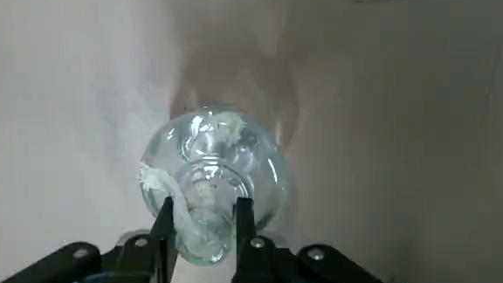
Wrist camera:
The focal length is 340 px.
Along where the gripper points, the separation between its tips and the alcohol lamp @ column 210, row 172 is 11 millimeters.
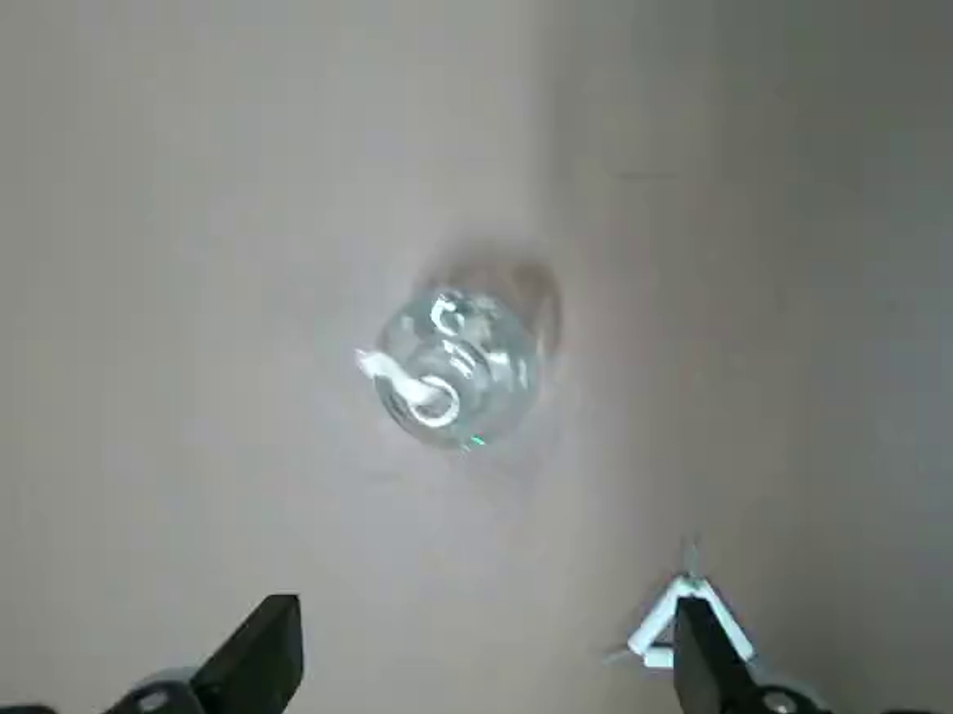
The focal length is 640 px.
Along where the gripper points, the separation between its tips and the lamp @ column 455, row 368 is 131 millimeters.
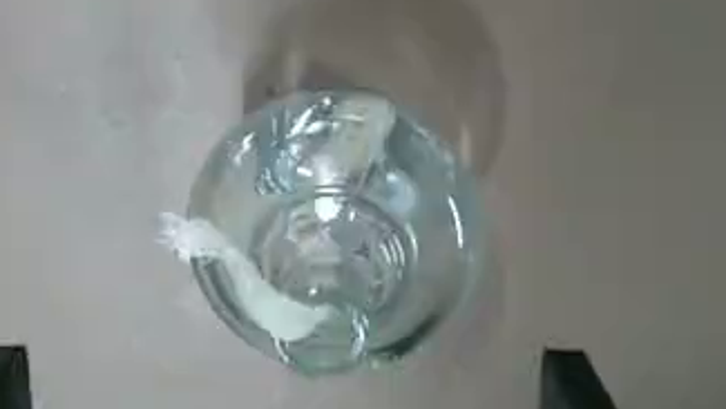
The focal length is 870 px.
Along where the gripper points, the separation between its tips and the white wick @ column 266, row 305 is 28 millimeters.
